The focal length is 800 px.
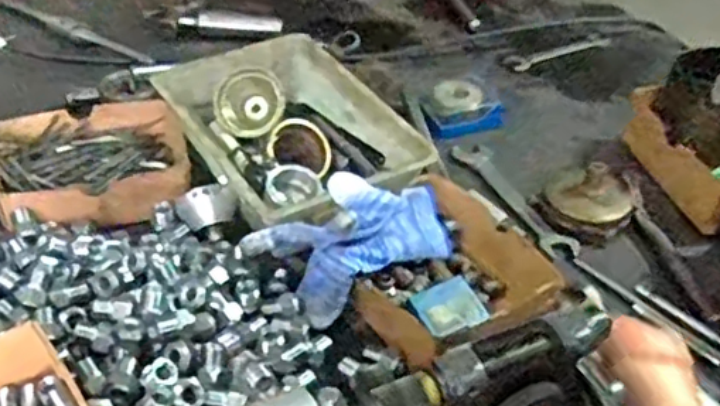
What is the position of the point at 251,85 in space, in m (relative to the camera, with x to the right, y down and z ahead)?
(-0.111, -0.118, 0.815)

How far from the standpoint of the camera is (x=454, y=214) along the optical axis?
2.288 feet

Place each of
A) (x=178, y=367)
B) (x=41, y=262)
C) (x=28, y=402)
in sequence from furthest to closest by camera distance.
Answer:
(x=41, y=262) → (x=178, y=367) → (x=28, y=402)

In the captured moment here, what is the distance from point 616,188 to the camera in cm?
75.1

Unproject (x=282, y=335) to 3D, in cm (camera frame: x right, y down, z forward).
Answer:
(-5.8, 9.9, 58.9)

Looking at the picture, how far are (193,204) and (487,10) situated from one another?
1.758ft

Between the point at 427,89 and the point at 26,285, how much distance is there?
1.546ft

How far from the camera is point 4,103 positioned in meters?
0.904

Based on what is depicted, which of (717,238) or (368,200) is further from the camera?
(717,238)

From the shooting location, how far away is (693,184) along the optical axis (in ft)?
2.476

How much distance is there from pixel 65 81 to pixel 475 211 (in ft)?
1.685

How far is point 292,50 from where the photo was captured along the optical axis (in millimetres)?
859

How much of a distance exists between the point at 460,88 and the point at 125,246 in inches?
15.96

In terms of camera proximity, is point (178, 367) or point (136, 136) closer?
point (178, 367)

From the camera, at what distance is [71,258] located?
0.617 metres

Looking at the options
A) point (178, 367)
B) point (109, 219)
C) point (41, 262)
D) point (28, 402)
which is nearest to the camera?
point (28, 402)

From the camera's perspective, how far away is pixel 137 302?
0.562m

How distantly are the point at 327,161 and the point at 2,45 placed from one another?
44.1 centimetres

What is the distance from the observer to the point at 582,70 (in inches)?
38.37

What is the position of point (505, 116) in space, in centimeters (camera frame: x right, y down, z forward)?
(15.5, -9.2, 89.3)

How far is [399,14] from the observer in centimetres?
106.2

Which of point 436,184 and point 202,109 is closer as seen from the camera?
point 436,184

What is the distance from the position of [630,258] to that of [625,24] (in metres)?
0.436
